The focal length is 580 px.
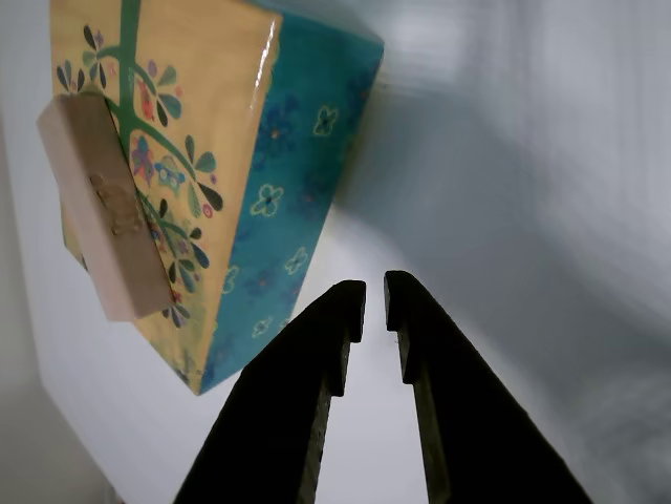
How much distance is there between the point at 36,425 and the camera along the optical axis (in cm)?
50.9

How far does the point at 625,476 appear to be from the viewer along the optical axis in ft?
0.487
